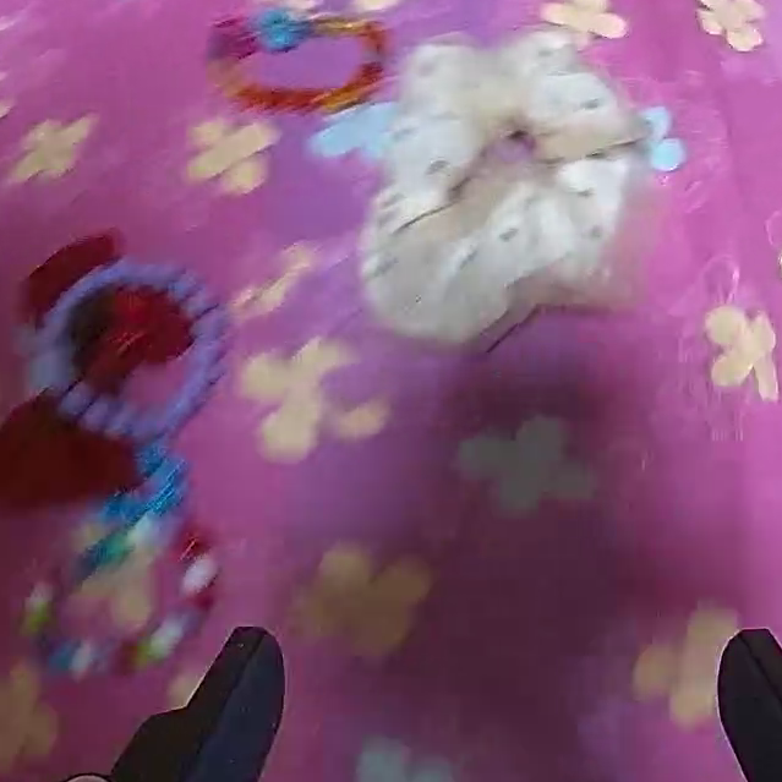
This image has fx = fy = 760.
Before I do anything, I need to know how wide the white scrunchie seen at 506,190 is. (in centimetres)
9.1 centimetres
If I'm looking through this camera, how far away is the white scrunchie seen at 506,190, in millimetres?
241 millimetres
